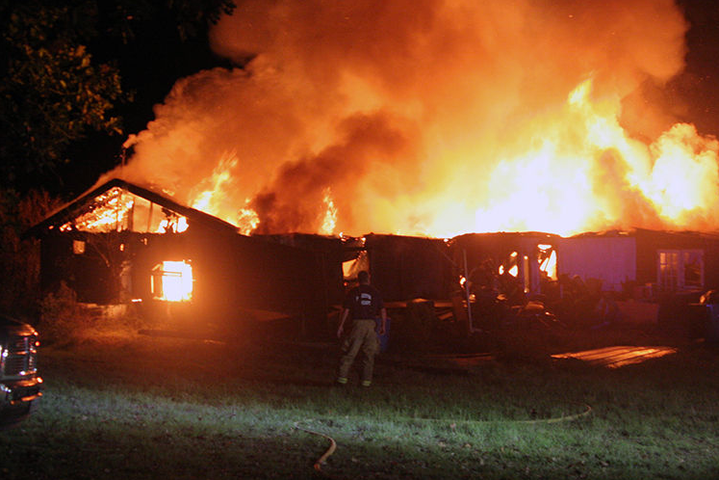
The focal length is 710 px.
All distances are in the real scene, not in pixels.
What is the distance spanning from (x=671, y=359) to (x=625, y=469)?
8003mm

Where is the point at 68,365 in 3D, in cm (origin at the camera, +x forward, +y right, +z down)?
(1252, -506, 219)

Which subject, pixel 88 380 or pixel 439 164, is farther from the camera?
pixel 439 164

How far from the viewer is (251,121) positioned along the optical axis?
30.0 metres

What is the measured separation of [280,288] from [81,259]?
6.90m

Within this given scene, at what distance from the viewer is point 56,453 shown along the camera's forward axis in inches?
251

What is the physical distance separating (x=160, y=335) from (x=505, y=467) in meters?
13.6

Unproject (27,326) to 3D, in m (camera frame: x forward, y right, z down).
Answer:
(6.85, -3.16, 0.82)

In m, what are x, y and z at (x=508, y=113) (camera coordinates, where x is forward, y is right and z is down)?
(30.35, 6.37, -5.40)

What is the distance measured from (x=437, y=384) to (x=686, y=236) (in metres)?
16.0

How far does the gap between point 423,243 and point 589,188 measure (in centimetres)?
1111

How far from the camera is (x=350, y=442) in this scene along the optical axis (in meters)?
7.24

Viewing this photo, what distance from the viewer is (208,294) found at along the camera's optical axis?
20854mm

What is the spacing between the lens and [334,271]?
64.9ft

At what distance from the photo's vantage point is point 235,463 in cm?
624

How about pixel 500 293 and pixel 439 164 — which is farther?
pixel 439 164

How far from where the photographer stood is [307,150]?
2998cm

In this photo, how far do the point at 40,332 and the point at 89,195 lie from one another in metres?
5.62

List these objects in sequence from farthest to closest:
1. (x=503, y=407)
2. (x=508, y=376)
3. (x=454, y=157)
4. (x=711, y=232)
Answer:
(x=454, y=157)
(x=711, y=232)
(x=508, y=376)
(x=503, y=407)

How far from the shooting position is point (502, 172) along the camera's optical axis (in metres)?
29.4

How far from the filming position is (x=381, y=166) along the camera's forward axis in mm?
29890

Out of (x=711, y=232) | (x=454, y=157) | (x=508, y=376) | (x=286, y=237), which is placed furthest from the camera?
(x=454, y=157)

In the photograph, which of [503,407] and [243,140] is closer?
[503,407]
